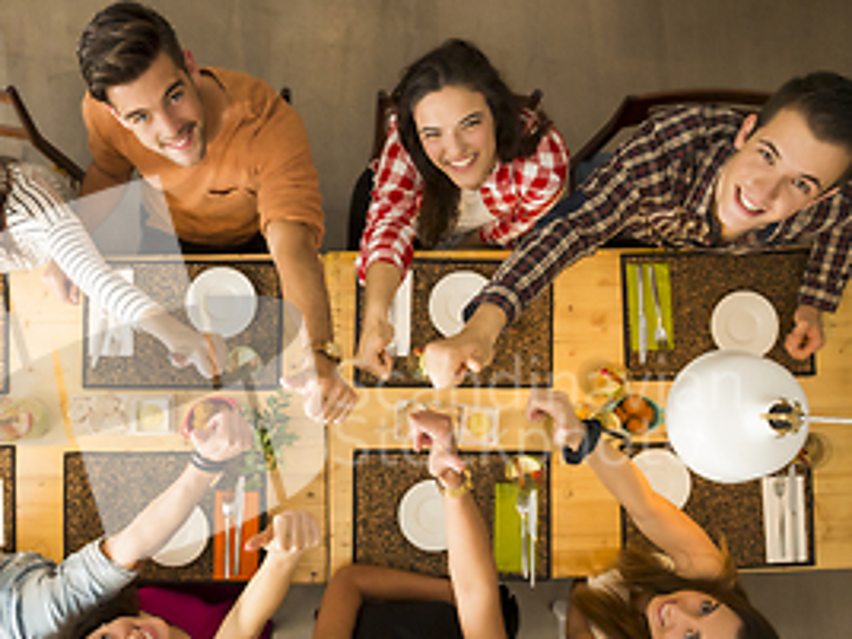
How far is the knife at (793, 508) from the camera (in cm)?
209.2
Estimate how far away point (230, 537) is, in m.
2.121
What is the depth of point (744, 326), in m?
2.104
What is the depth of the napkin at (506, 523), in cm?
210.0
